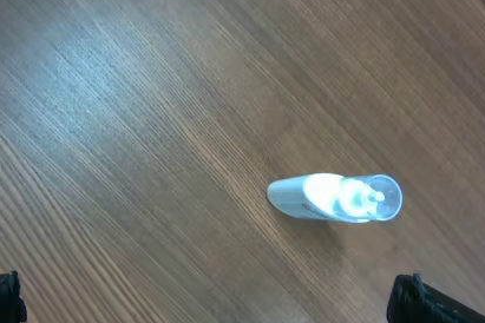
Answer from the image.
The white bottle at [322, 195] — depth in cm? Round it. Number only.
28
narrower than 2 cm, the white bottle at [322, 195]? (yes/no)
no
